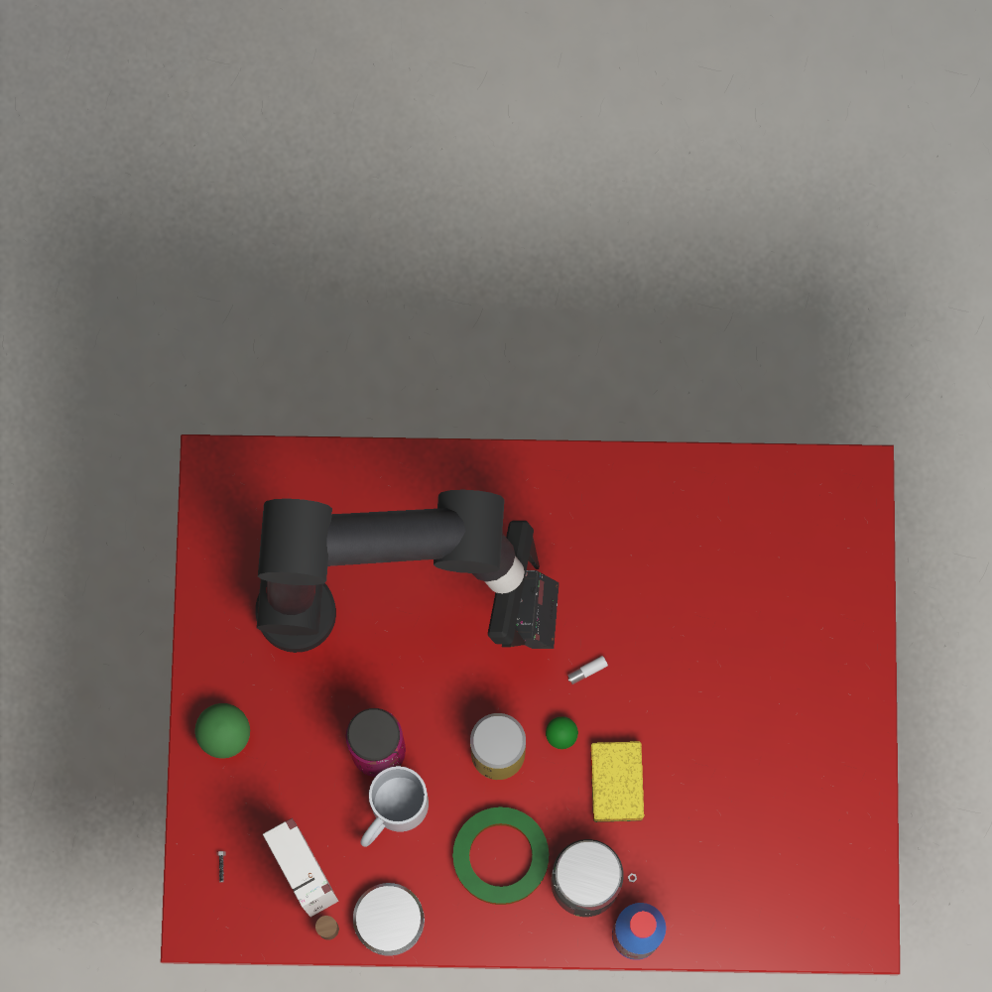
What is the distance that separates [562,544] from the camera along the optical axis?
12.257ft

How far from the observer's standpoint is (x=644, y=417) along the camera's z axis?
4550 millimetres

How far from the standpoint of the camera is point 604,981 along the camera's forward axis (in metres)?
4.37

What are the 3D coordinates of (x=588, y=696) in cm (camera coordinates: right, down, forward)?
(11.4, 24.6, 369.6)

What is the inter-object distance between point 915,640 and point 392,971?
91.4cm

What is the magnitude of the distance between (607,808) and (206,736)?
490mm

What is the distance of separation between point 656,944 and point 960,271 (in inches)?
58.77

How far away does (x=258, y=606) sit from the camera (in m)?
3.60

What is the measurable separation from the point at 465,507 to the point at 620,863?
19.36 inches

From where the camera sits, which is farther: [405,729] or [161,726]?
[161,726]

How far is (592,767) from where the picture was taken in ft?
11.96

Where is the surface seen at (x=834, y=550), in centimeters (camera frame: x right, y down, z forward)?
(42.0, 6.7, 373.4)

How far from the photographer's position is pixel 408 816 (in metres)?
3.66

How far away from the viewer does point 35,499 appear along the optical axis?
14.841ft

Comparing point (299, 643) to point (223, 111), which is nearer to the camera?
point (299, 643)

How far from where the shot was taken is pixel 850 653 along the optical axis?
3707 millimetres

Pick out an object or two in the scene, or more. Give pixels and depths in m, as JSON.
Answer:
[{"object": "jar", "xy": [375, 741], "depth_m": 3.531}, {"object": "cylinder", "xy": [326, 928], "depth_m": 3.591}]
